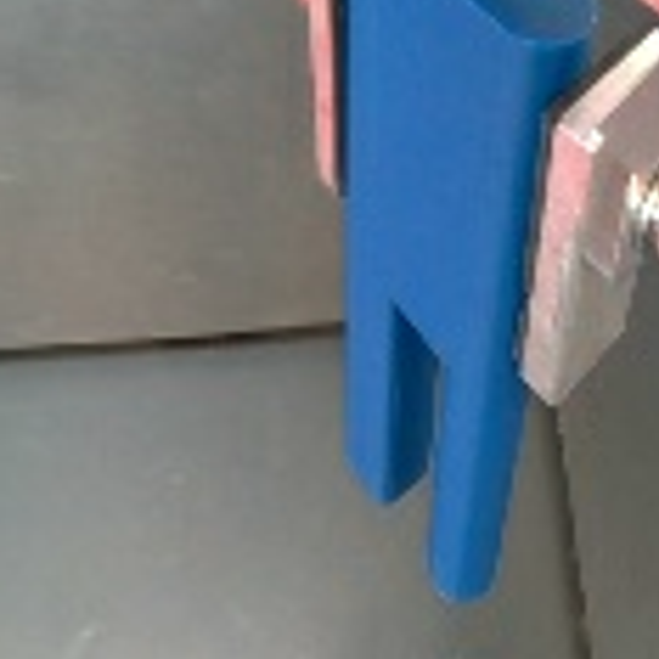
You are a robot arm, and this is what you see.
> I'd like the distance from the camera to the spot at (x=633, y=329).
Around 31 cm.
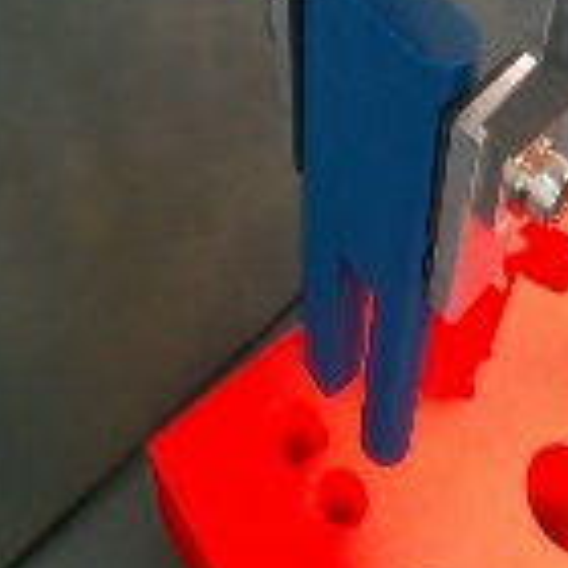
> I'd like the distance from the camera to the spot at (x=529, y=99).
Around 10 cm.
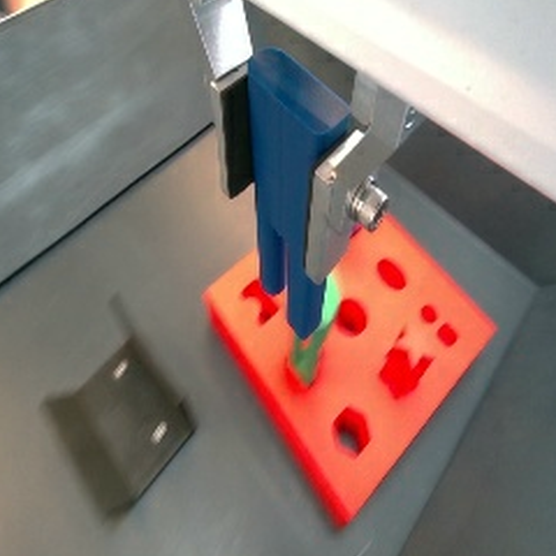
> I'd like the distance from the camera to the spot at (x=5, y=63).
Around 45 cm.
